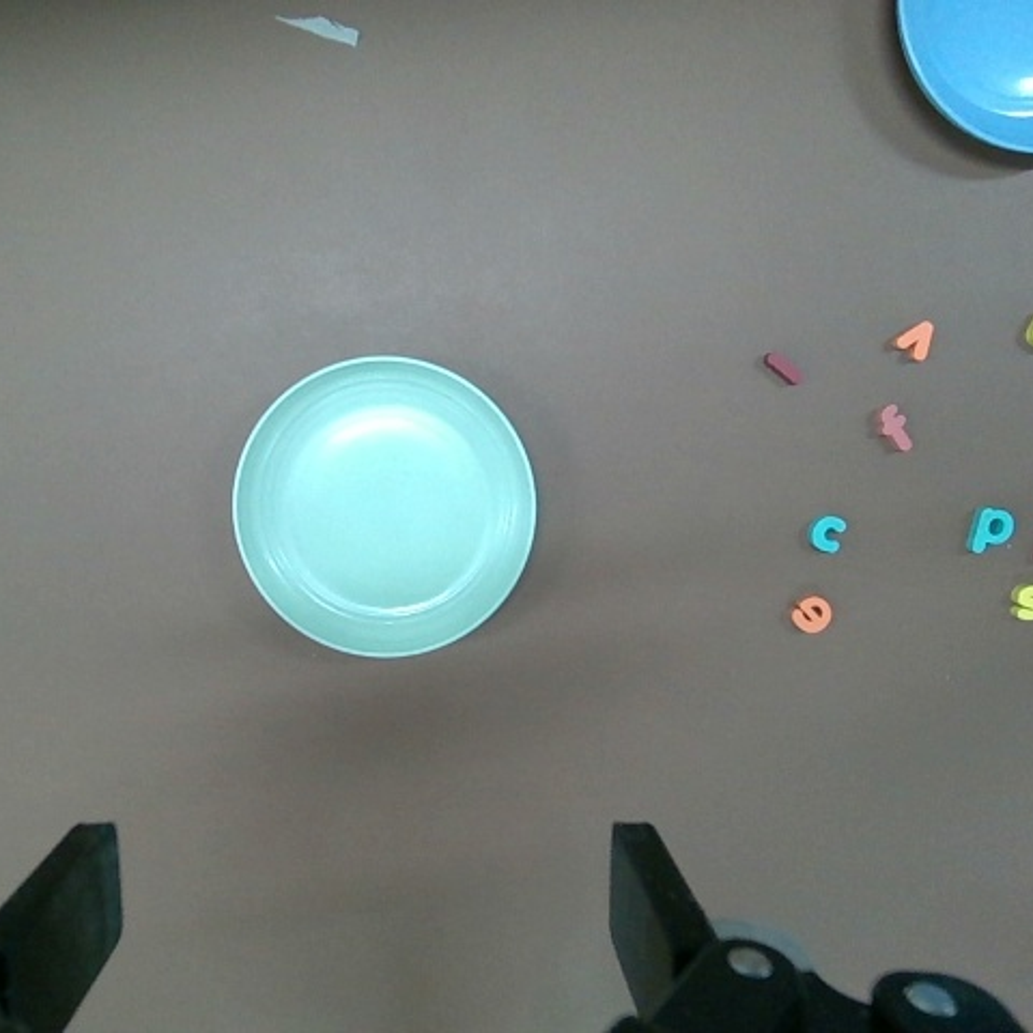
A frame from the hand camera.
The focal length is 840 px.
The range from the camera to the green plate is 56 centimetres.
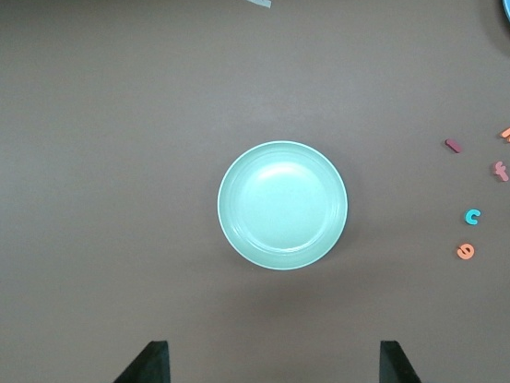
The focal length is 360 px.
The range from the camera to the green plate is 56 centimetres.
